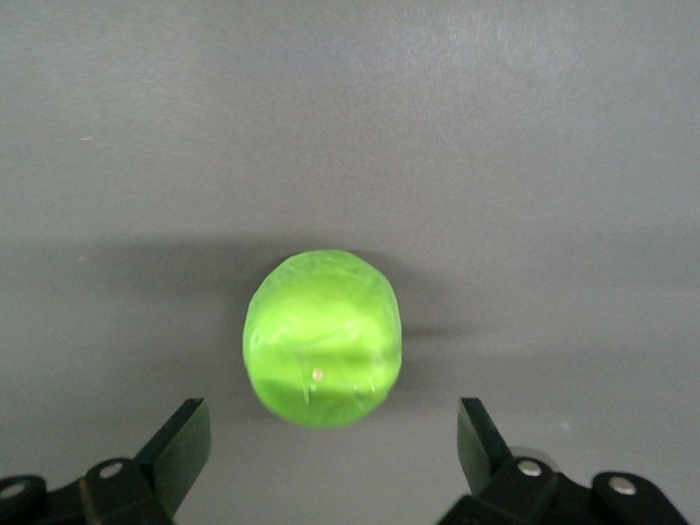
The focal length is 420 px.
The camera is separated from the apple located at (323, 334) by 15 cm.
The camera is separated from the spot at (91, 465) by 25 cm.
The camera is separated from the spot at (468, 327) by 24 cm.
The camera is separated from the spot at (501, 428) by 25 cm.
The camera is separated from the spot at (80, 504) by 10 cm.
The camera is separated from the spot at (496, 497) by 9 cm.
